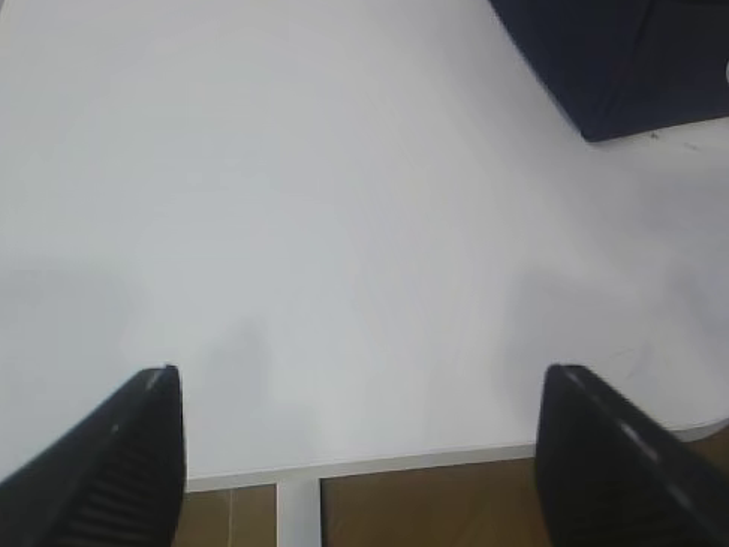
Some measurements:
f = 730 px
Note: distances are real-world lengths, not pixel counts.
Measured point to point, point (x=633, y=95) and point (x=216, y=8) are 29.8 centimeters apart.
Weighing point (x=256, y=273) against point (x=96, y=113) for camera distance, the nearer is point (x=256, y=273).
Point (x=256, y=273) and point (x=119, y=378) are 8.5 centimeters apart.
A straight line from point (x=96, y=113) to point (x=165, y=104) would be 4.4 centimeters long.
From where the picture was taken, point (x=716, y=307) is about 36.3 centimeters away.
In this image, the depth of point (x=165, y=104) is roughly 46.6 centimeters.
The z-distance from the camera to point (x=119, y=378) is 35.8 centimeters.
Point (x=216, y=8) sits 51.9 centimeters from the camera.
